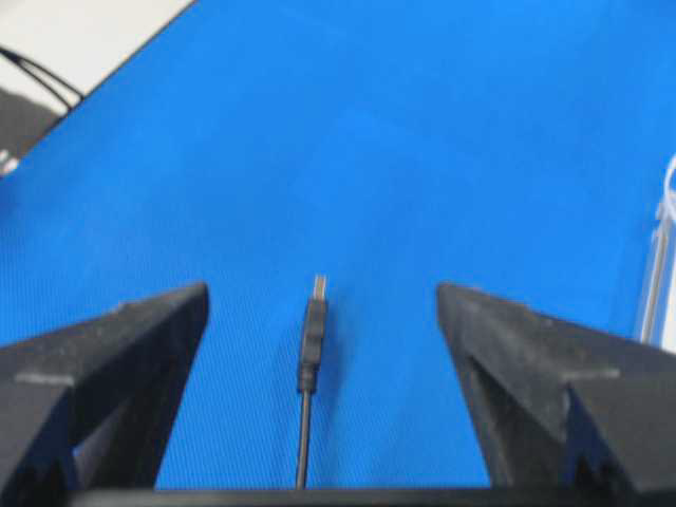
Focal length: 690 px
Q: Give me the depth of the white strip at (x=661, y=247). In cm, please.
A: 30.2 cm, roughly.
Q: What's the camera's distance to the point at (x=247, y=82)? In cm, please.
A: The depth is 34.7 cm.
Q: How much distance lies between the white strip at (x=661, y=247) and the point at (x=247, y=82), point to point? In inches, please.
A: Roughly 8.3 in.
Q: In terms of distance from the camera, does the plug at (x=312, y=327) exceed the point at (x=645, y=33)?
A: no
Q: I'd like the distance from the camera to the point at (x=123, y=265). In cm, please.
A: It's 27.2 cm away.
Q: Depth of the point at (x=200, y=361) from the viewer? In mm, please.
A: It's about 252 mm away.
